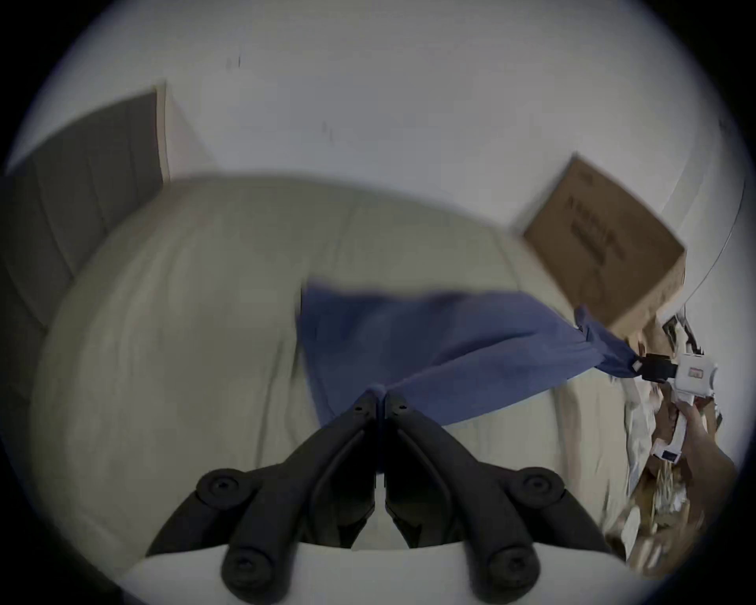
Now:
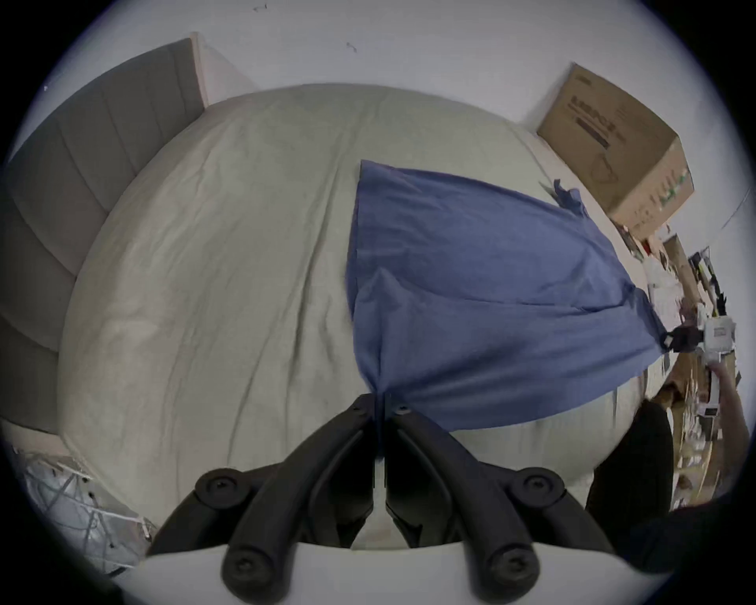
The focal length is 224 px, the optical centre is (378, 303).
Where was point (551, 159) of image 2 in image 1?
[543, 280]
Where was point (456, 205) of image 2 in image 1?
hidden
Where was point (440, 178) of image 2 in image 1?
hidden
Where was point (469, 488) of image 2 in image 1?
on the gripper
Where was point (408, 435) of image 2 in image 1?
on the gripper
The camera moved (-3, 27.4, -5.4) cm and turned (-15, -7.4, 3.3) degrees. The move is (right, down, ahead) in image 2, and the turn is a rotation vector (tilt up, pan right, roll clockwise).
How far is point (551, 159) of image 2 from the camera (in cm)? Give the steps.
Same point in image 1: (543, 280)
Lens distortion: too large to triangulate
Depth ~ 53.9 cm
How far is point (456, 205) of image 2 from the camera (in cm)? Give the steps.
Same point in image 1: hidden, so can't triangulate
Depth ~ 29.1 cm
